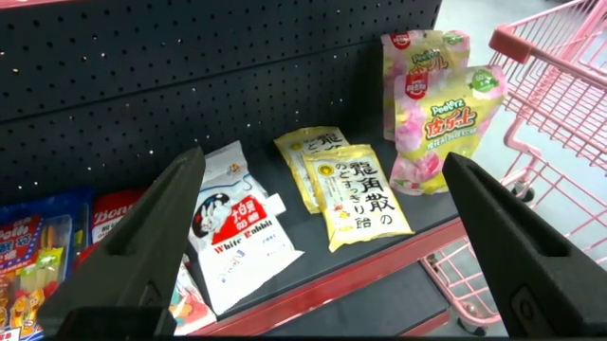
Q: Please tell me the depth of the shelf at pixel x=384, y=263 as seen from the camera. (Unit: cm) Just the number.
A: 47
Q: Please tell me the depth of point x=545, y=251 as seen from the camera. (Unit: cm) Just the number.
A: 8
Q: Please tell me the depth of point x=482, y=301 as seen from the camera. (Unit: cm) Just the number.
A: 90
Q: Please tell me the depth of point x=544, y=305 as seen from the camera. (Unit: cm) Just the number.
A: 7
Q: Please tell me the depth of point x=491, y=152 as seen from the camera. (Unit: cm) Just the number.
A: 136
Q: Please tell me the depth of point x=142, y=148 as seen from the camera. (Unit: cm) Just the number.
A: 51
